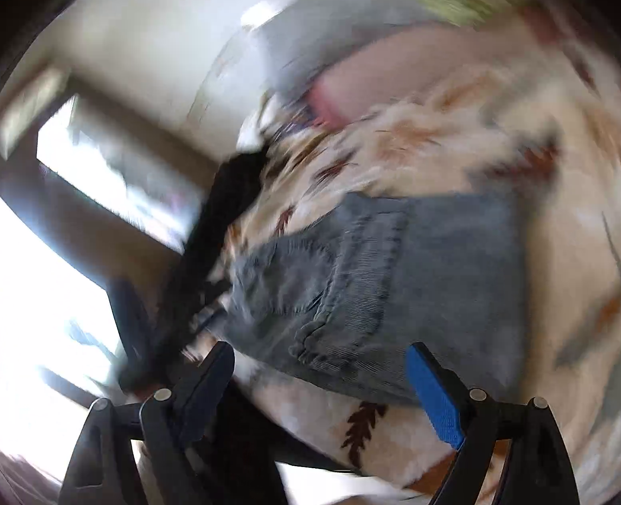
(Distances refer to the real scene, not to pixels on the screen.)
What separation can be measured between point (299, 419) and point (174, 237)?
125.3 cm

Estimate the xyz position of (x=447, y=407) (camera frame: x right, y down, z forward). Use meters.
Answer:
(0.045, 0.050, 0.060)

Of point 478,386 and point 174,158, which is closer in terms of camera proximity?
point 478,386

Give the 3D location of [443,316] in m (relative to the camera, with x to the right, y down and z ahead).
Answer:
(0.104, 0.048, 0.169)

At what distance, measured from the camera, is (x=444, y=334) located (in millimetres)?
158

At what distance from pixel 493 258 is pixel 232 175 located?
829 mm

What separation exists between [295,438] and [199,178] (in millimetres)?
1446

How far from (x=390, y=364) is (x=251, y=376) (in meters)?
0.222

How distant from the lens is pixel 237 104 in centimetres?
110.0

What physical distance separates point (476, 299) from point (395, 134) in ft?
1.188

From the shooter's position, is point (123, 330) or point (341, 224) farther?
point (341, 224)

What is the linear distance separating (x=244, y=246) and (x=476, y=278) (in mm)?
506

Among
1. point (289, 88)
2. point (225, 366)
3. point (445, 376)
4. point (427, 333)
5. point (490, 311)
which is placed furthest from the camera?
point (289, 88)

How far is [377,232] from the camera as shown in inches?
10.66

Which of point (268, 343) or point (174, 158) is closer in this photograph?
point (268, 343)

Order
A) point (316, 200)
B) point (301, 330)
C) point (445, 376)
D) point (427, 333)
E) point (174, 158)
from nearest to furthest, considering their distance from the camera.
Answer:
point (445, 376) < point (427, 333) < point (301, 330) < point (316, 200) < point (174, 158)

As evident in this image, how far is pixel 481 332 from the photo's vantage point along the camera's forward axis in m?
0.137

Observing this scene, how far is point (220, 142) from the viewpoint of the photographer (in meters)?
1.369

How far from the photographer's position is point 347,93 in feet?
1.988

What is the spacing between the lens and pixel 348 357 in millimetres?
202

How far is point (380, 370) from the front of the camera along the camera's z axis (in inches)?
6.85

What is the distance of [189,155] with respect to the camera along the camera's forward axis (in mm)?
1282

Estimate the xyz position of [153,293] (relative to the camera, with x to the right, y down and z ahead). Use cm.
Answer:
(-79.9, 18.8, 106.2)
